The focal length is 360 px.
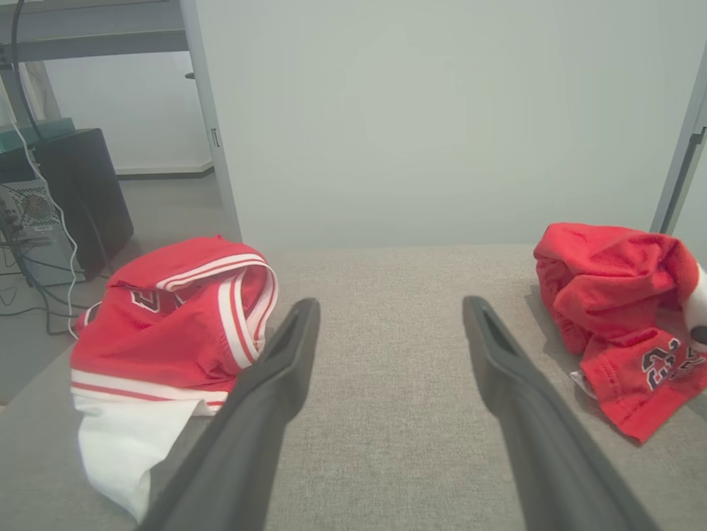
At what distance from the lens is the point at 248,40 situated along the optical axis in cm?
68.2

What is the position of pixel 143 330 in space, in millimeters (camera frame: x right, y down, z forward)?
(-138, 43, 252)

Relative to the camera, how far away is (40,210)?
1.162 m

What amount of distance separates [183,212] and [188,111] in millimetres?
923

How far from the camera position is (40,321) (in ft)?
3.682

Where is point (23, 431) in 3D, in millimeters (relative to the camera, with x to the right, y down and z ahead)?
(-242, 121, 277)

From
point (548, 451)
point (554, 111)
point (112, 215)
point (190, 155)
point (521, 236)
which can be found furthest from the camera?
point (190, 155)

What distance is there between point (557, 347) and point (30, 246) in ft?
4.848

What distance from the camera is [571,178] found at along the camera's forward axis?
724mm

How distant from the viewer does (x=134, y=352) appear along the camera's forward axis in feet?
0.817

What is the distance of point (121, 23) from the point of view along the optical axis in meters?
0.747

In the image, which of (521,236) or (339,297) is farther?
(521,236)

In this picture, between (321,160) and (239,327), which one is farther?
(321,160)

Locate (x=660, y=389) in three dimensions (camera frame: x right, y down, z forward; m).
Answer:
(0.213, 0.086, 0.221)

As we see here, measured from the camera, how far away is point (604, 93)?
2.132ft

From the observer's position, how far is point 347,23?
652 mm

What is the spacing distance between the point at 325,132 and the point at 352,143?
5.5 centimetres

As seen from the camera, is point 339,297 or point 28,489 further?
point 339,297

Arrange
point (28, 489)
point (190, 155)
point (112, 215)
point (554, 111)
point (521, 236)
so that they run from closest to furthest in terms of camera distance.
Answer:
point (28, 489) → point (554, 111) → point (521, 236) → point (112, 215) → point (190, 155)

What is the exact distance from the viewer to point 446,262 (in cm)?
44.3

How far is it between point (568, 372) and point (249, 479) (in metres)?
0.267

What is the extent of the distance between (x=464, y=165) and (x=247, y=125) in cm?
44.1

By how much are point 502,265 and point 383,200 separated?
0.408m
